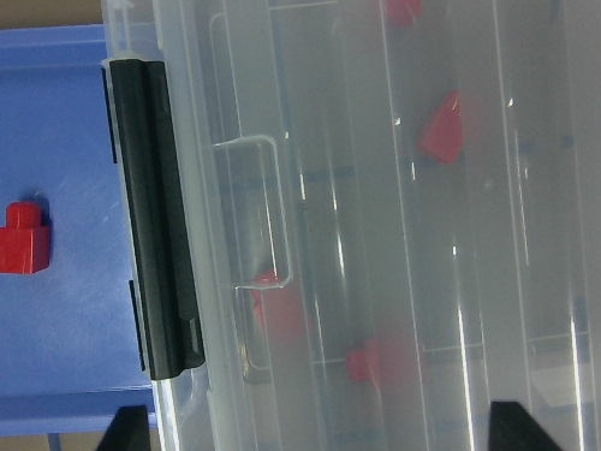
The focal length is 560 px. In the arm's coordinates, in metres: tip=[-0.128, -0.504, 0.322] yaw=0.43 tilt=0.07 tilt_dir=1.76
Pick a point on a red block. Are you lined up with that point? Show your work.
Red block: at (24, 237)
Where the gripper would land: (284, 265)
Error right in the image: about -0.210 m
Error up in the image: about 0.030 m
Image right, in the arm's axes = (cos(yaw), sin(yaw)) = (cos(0.43), sin(0.43)) = (0.909, 0.417)
Image up, in the arm's axes = (-sin(yaw), cos(yaw)) = (-0.417, 0.909)
Move = error right * image right + error up * image up = -0.210 * (0.909, 0.417) + 0.030 * (-0.417, 0.909) = (-0.203, -0.060) m
Target = tip + move = (-0.128, -0.504) + (-0.203, -0.060) = (-0.331, -0.564) m
Distance to move = sqrt((-0.203)^2 + (-0.060)^2) = 0.212 m
Lined up (within 0.02 m)? 0.212 >= 0.02, so no
